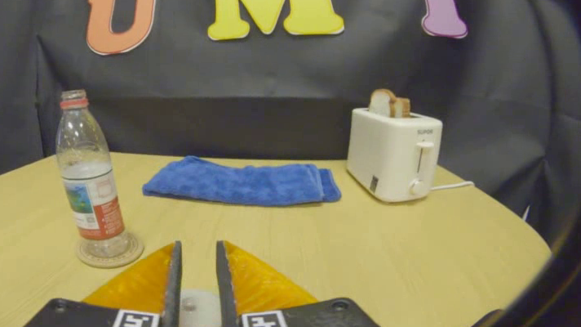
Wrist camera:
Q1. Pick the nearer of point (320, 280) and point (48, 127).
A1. Point (320, 280)

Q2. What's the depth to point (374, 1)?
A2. 0.565 m

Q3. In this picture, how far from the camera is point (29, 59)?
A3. 0.540 m

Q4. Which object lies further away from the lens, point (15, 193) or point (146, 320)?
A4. Point (15, 193)

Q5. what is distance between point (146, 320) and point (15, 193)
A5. 0.607 m

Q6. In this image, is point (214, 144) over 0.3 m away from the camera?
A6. Yes

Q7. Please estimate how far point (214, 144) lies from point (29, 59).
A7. 0.786 m

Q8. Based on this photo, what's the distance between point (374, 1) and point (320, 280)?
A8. 0.699 m

